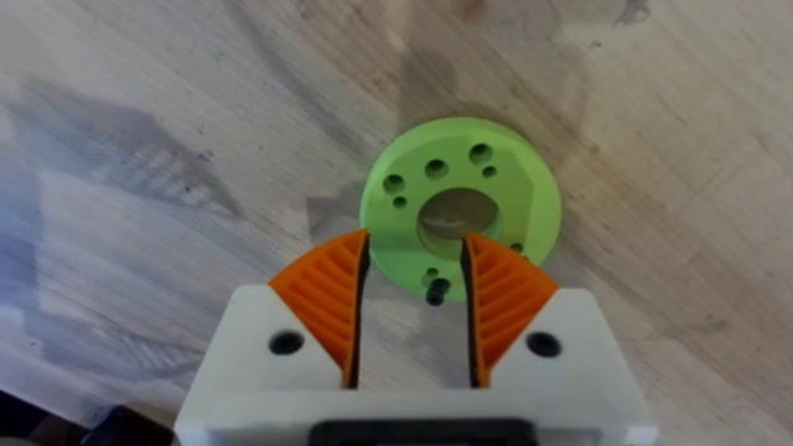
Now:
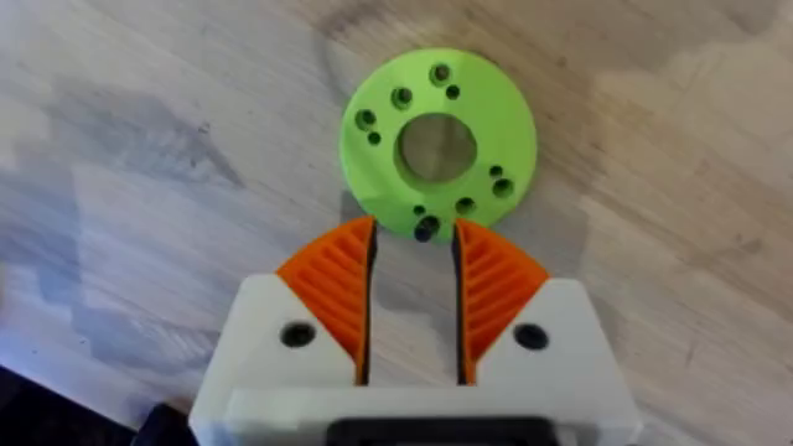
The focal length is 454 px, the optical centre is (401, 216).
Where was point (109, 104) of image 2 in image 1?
[92, 114]
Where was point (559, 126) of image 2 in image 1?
[577, 206]
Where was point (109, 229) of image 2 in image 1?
[79, 241]
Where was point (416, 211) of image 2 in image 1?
[429, 272]
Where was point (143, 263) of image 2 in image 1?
[115, 277]
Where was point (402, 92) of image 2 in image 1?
[437, 163]
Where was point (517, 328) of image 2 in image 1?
on the gripper
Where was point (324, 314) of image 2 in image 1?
moved
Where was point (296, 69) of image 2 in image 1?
[320, 113]
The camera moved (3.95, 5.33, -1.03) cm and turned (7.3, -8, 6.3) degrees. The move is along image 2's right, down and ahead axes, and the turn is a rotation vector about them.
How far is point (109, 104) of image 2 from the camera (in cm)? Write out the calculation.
Match in image 1: (92, 114)
Lens distortion: small
Without the rotation = (92, 114) rotated by (-7.3, 8, -6.3) degrees = (176, 207)
Disparity in y = 207 - 104 = 103 px
Pixels from centre = 207 - 216 = -9 px
Depth = (focal length · move down - pixels from centre · move ahead) / disparity = (454 · 5.33 - (-9) · (-1.03)) / 103 = (2419.82 - 9.27) / 103 = 2410.55 / 103 = 23.4 cm
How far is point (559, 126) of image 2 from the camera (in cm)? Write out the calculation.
Match in image 1: (577, 206)
Lens distortion: small
Without the rotation = (577, 206) rotated by (-7.3, 8, -6.3) degrees = (656, 241)
Disparity in y = 241 - 126 = 115 px
Pixels from centre = 241 - 216 = 25 px
Depth = (focal length · move down - pixels from centre · move ahead) / disparity = (454 · 5.33 - 25 · (-1.03)) / 115 = (2419.82 - (-25.75)) / 115 = 2445.57 / 115 = 21.3 cm
